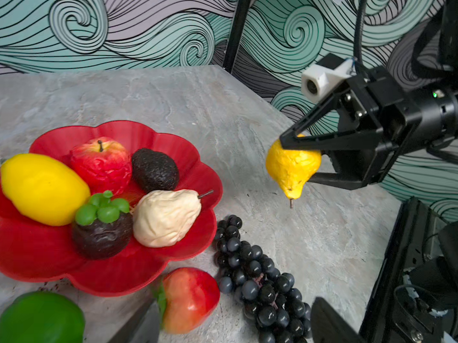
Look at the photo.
If a person described the strawberry at [189, 297] as being to the left of the lime at [39, 328] here, did they make an error?
a: yes
b: no
Answer: a
Where would you grab the lime at [39, 328], its right or left side, to pull it out toward the nearest side edge of the image?
a: left
b: right
Answer: a
If the next step is grabbing the yellow pear at [293, 171], which way, right or left in the camera image, should the gripper head?
a: left
b: right
Answer: b
From the viewpoint of someone standing in front of the camera but facing away from the lens, on which side, right or left, does the strawberry at [189, 297] sit relative to the yellow pear at [293, 171]?
a: left
b: right
Answer: a
Which half of a non-mirrored copy of this photo contains the part of the red flower-shaped fruit bowl at [30, 251], right or left?
a: right
b: left
Answer: b
